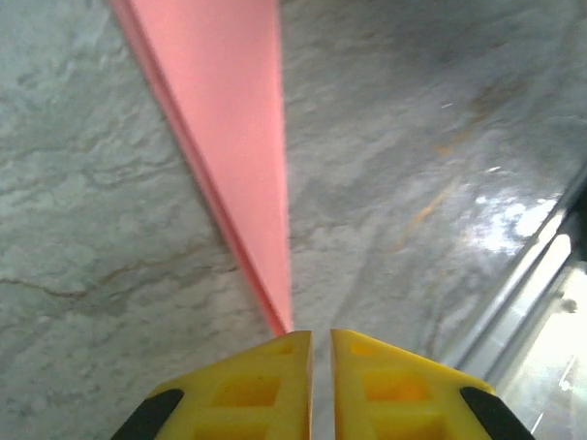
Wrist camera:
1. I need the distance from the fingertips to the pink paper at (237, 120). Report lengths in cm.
about 5.9cm
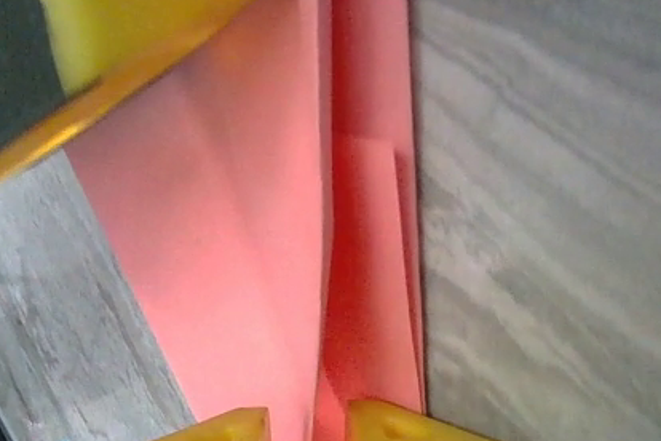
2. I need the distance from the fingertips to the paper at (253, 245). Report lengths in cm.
about 3.2cm
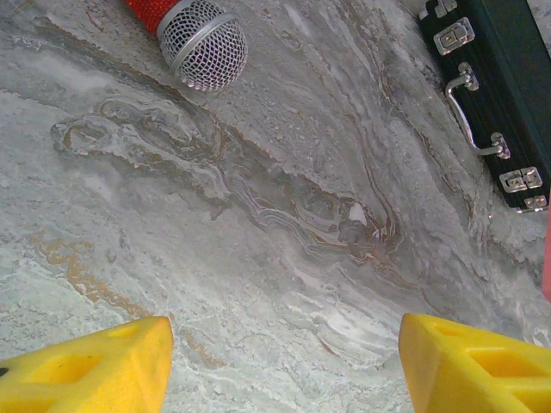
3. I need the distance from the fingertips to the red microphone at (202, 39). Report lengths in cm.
about 16.2cm
